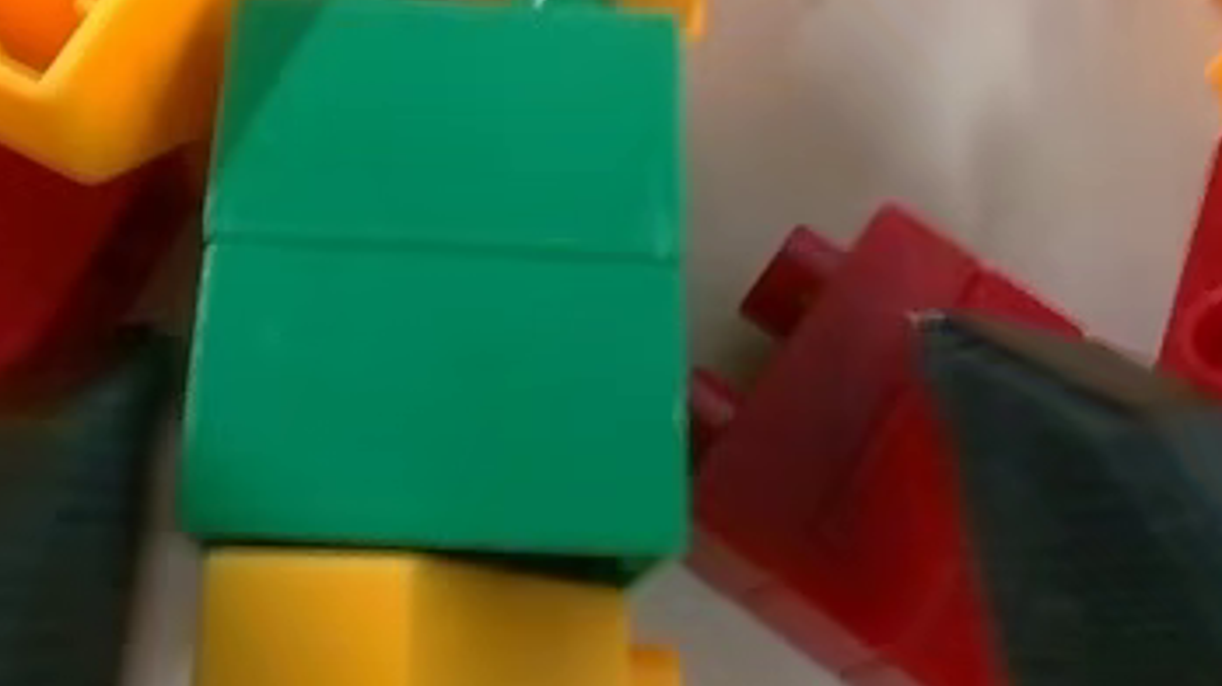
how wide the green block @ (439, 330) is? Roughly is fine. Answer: 3 cm
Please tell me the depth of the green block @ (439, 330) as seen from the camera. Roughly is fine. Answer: 9 cm
